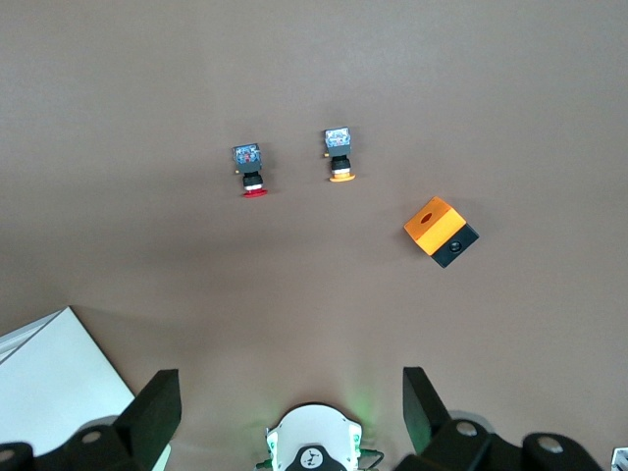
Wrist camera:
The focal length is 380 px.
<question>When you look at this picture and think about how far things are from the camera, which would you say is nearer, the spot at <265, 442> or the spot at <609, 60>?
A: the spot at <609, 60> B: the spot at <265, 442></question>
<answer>A</answer>
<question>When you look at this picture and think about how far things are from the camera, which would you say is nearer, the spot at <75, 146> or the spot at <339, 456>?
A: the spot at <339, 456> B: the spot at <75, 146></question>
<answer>B</answer>
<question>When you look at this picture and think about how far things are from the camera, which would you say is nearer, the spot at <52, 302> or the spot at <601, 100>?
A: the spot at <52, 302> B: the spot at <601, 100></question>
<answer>B</answer>
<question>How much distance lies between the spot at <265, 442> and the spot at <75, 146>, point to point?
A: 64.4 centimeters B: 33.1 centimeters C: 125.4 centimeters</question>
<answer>A</answer>
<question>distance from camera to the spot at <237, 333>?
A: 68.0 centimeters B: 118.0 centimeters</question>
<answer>A</answer>
